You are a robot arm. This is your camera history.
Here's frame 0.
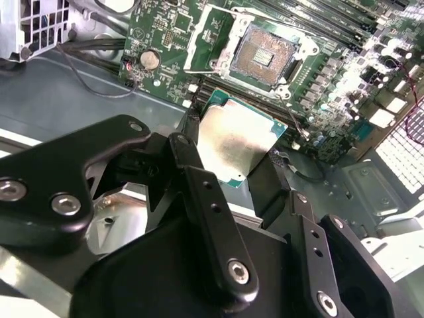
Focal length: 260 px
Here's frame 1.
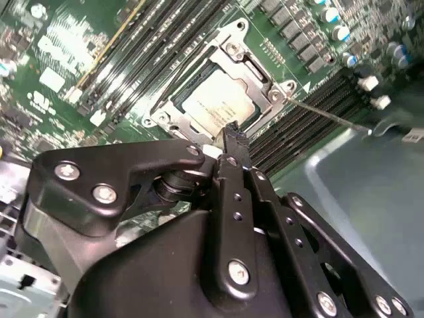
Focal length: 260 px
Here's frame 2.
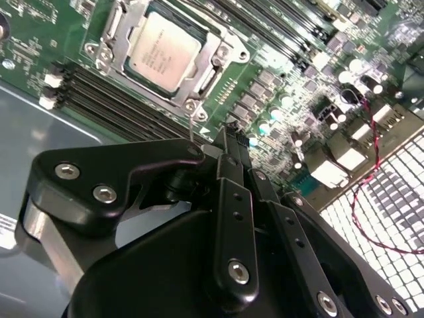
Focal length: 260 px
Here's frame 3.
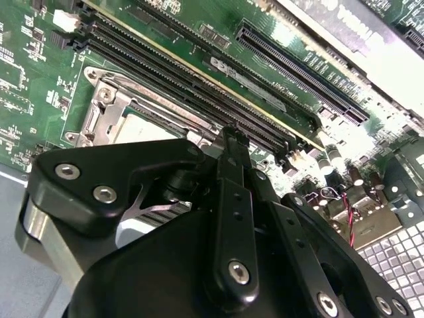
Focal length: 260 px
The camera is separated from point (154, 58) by 14.1 cm.
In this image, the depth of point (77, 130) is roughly 18.3 cm.
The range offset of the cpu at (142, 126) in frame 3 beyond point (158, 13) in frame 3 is 4.0 cm.
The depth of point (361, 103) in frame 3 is 15.4 cm.
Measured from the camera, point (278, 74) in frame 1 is 18.7 cm away.
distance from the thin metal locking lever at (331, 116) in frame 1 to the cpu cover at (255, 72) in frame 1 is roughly 7.1 cm
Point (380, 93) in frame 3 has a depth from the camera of 7.7 cm.
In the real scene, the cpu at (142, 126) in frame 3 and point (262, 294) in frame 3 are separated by 12.7 cm, point to point.
